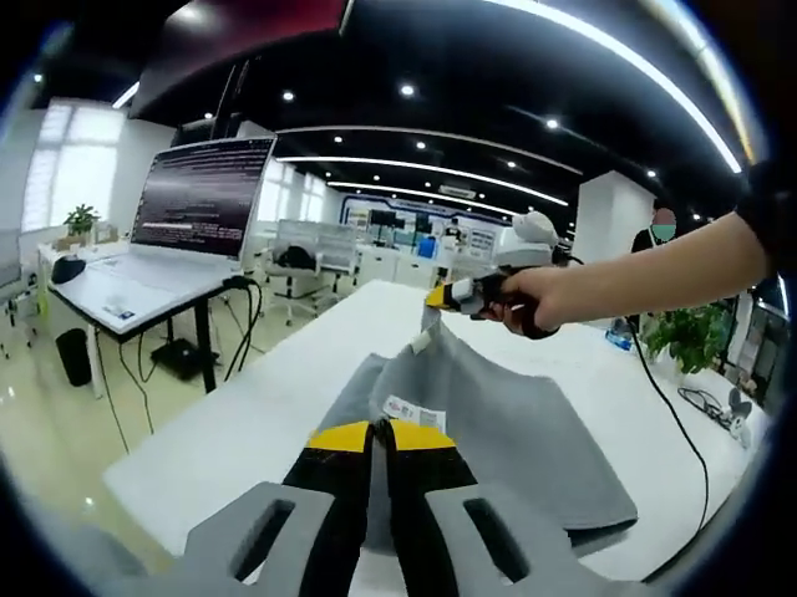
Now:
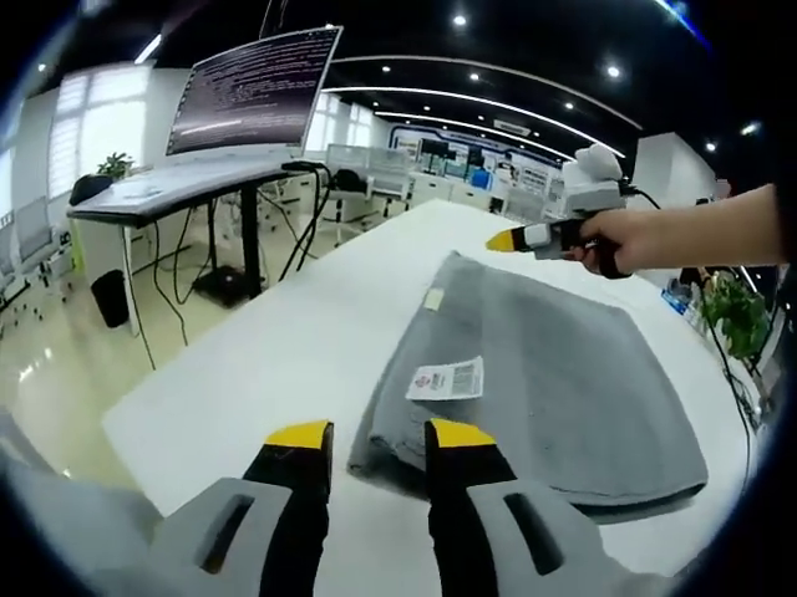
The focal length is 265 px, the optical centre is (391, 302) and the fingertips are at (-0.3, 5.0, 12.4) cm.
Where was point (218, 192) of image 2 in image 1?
[174, 310]
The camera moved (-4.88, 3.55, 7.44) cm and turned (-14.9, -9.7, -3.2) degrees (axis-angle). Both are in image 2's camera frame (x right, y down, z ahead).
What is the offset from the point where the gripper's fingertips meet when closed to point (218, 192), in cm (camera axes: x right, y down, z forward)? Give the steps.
Match in image 1: (174, 310)
Lens distortion: too large to triangulate
Depth by eye ≈ 19.5 cm
Right of the camera ≈ -16.3 cm
Down from the camera ≈ -10.5 cm
From the fingertips = (right, down, depth) − fingertips = (-16.3, -10.5, 19.5) − (-0.3, 5.0, 12.4) = (-16.0, -15.5, 7.1) cm
Would the fingertips close on that exact spot? no
